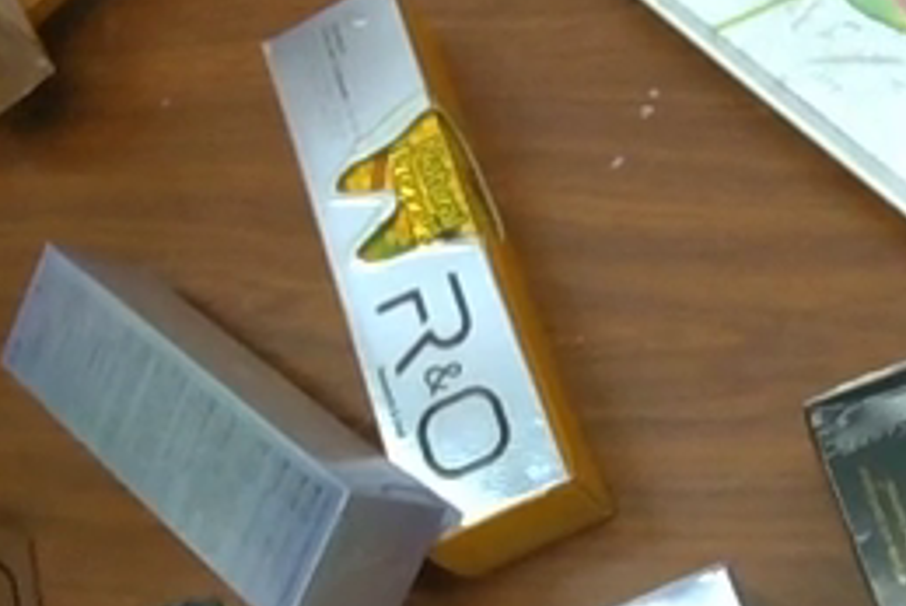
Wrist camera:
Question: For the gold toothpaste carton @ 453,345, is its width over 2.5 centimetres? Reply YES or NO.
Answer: YES.

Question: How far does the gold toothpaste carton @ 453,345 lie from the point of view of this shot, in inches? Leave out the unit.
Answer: 15.5

